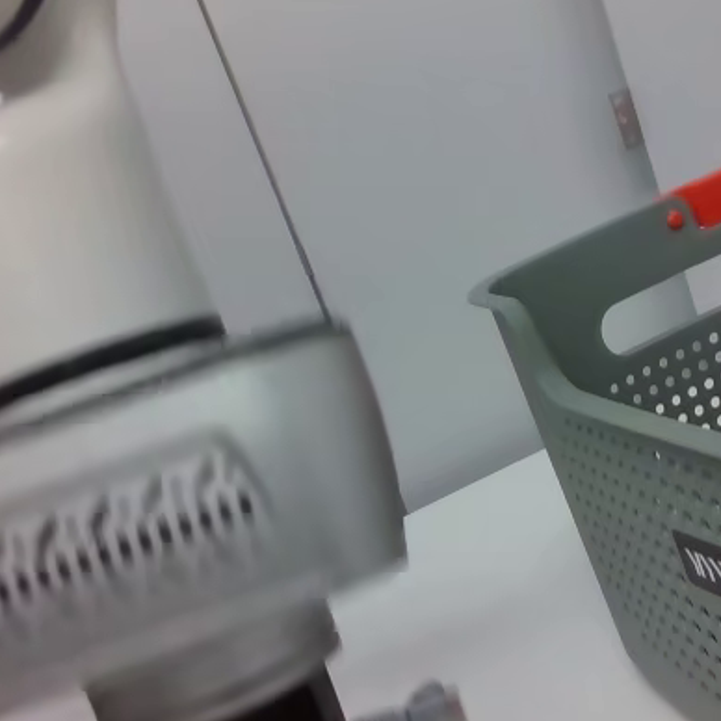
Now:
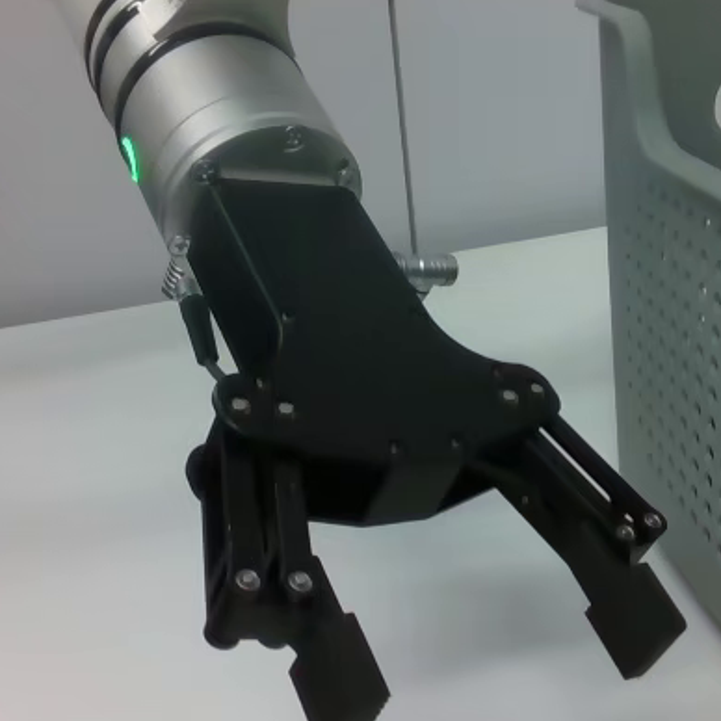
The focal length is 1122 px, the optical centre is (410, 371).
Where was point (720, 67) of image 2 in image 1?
[594, 312]
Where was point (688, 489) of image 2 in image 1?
[679, 653]
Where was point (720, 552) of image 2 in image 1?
[718, 697]
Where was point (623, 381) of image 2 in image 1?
[603, 577]
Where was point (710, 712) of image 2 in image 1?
out of view
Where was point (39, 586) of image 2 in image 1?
out of view
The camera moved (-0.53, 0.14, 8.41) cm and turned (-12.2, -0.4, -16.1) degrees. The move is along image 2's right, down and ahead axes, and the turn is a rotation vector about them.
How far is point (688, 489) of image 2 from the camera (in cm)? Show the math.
Match in image 1: (679, 653)
Lens distortion: small
Without the rotation = (679, 653) rotated by (12.2, 0.4, 16.1) degrees = (624, 473)
Shift in x = 624 − 688 = -64 px
Pixels from centre = 624 − 410 = 214 px
Depth = (focal length × move right − pixels from centre × move ahead) / shift = (1122 × (-0.53) − 214 × 8.41) / (-64) = (-594.66 − 1799.74) / (-64) = -2394.4 / (-64) = 37.4 cm
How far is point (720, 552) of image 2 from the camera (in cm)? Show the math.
Match in image 1: (718, 697)
Lens distortion: small
Without the rotation = (718, 697) rotated by (12.2, 0.4, 16.1) degrees = (647, 522)
Shift in x = 647 − 720 = -73 px
Pixels from centre = 647 − 410 = 237 px
Depth = (focal length × move right − pixels from centre × move ahead) / shift = (1122 × (-0.53) − 237 × 8.41) / (-73) = (-594.66 − 1993.17) / (-73) = -2587.83 / (-73) = 35.4 cm
